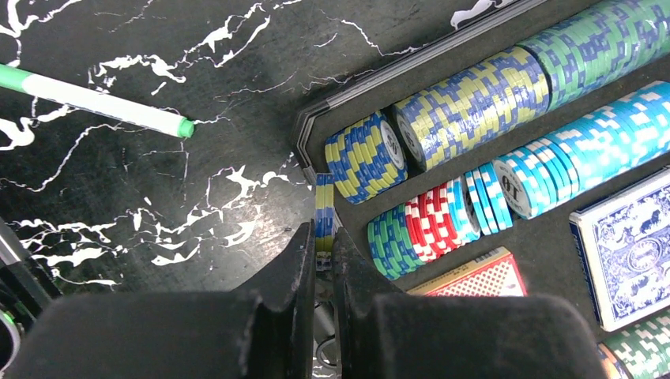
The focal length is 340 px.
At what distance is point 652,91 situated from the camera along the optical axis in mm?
176

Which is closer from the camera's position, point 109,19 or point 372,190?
point 372,190

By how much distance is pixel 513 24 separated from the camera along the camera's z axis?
166mm

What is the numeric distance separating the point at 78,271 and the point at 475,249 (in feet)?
0.872

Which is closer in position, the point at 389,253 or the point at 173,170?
the point at 389,253

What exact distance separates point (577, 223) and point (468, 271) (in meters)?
0.069

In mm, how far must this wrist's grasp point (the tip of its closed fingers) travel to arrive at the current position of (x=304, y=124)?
57

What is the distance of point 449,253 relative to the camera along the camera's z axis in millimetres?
199

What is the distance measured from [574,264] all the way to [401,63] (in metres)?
0.162

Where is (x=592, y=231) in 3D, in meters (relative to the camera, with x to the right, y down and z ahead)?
(0.152, 0.022, 0.195)

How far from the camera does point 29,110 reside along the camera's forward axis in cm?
20.6

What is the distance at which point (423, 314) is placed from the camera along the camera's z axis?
1.29 inches

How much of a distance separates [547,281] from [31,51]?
0.338m

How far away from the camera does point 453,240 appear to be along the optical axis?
0.184m

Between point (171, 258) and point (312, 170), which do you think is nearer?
point (312, 170)

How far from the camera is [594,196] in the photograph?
196 mm

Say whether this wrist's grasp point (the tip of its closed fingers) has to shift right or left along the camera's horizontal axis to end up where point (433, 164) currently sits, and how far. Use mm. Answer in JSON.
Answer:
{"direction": "right", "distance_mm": 55}

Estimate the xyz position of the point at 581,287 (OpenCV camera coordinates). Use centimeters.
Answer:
(16.0, 5.9, 21.3)

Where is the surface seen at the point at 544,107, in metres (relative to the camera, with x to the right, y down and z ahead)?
(0.106, -0.042, 0.166)

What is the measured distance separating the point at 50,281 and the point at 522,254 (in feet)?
1.034

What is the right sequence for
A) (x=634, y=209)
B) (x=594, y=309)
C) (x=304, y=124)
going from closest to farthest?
(x=304, y=124) < (x=634, y=209) < (x=594, y=309)

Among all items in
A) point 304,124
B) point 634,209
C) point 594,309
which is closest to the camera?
point 304,124

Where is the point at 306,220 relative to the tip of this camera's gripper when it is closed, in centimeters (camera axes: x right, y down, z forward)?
(-1.4, 0.2, 9.1)

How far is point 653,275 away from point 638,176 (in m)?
0.066

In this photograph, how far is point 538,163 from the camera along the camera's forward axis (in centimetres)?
17.4

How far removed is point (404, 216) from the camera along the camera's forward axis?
0.184 m

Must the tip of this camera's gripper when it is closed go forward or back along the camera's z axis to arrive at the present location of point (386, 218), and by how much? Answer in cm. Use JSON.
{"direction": "forward", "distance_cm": 3.7}
